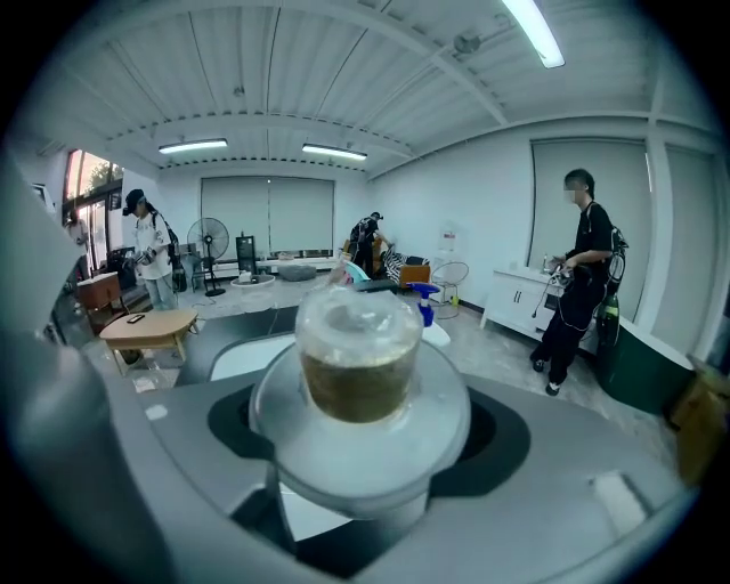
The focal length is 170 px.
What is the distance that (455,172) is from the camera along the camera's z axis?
245.2 centimetres

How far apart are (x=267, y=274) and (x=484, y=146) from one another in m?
5.167

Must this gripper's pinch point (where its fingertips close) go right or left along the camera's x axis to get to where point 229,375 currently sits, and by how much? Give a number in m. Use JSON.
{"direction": "left", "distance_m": 0.285}

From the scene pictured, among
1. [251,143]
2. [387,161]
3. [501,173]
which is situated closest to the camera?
[501,173]

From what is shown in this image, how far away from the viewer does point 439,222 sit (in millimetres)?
2910

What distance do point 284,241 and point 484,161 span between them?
185.07 inches

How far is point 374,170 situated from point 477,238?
11.323 ft

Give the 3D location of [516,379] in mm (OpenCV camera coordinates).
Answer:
(1246, 760, 1065)

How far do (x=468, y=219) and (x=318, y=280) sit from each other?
10.769 feet

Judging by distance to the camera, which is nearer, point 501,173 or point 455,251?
point 501,173

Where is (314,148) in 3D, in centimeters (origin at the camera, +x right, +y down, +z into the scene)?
(-88.5, -236.4, 238.5)

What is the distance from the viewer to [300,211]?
4.245 metres

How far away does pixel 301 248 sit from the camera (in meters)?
4.580

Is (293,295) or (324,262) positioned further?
(324,262)

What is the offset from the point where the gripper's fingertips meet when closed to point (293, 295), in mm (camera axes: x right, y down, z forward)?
(-1273, 85, 2786)

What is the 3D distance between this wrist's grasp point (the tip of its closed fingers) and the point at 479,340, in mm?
2085

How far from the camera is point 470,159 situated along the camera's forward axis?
2.163 m

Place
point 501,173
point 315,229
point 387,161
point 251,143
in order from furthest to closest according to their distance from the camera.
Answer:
point 315,229, point 387,161, point 251,143, point 501,173

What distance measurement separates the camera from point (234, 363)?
1.066 feet

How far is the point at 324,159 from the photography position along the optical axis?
364.7 cm

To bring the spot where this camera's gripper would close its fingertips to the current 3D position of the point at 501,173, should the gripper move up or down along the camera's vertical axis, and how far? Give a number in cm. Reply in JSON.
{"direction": "up", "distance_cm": 170.4}

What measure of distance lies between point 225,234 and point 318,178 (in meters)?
2.775

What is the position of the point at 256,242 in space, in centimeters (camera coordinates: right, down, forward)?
(-288.4, -119.8, 397.7)

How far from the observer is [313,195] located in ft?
13.927

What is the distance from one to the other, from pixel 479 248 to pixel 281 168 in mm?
4744

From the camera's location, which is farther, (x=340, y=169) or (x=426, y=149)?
(x=340, y=169)

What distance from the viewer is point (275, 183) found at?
12.192 feet
